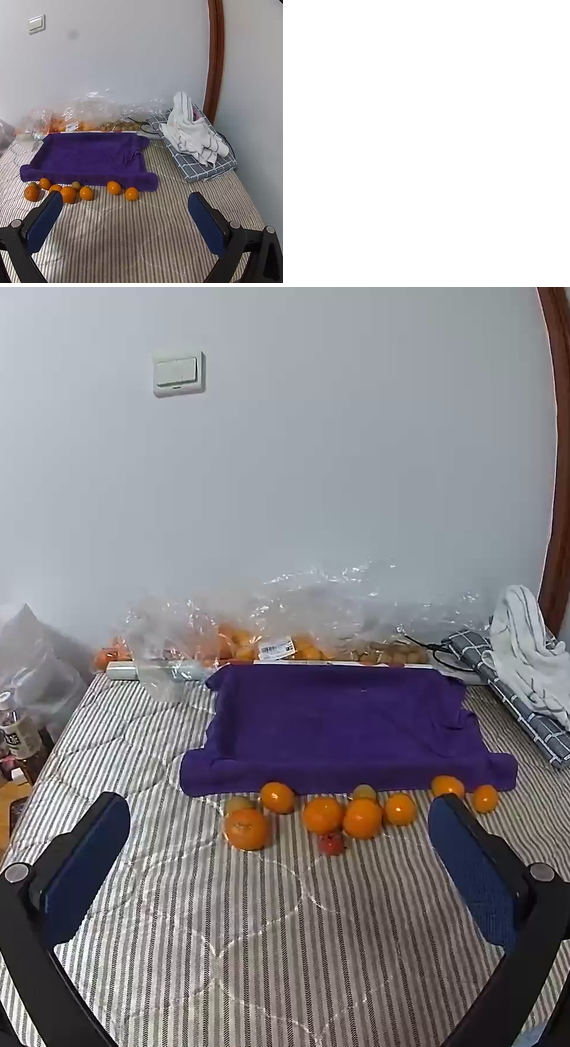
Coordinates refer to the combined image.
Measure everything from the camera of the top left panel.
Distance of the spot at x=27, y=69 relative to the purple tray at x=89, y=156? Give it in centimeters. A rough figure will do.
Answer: The distance is about 53cm.
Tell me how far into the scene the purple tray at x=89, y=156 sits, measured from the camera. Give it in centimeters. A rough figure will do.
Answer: Estimated at 46cm.
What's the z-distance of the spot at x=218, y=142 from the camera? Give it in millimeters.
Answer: The depth is 454mm.
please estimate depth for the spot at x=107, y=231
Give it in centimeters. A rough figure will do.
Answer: It's roughly 26cm from the lens.
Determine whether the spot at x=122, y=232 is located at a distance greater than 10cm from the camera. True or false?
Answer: true
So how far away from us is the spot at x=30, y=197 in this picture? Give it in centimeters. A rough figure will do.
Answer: The camera is 28cm from the spot at x=30, y=197.
